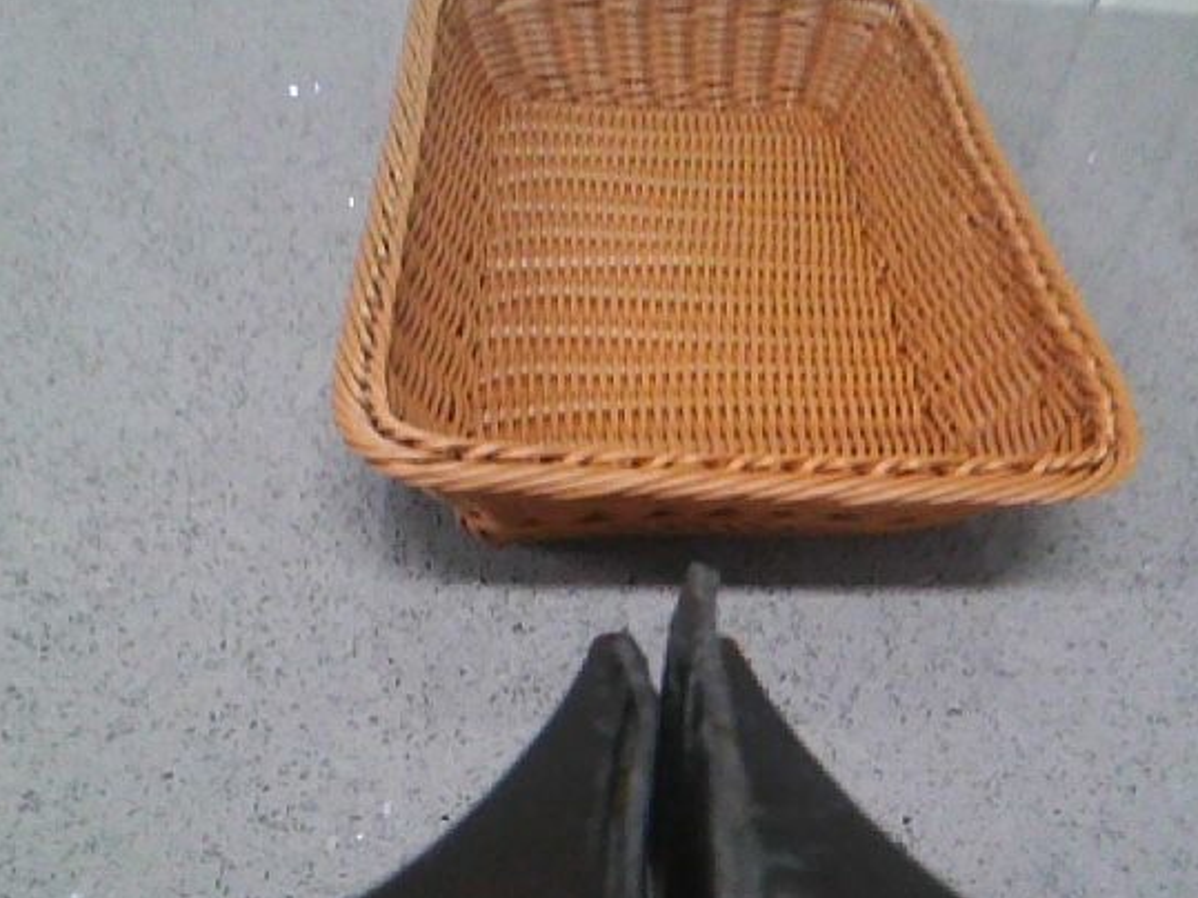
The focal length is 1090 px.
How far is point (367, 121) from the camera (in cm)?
53.8
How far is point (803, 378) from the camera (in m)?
0.416
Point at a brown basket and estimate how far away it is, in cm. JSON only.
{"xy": [710, 270], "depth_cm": 45.6}
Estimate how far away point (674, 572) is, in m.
0.362
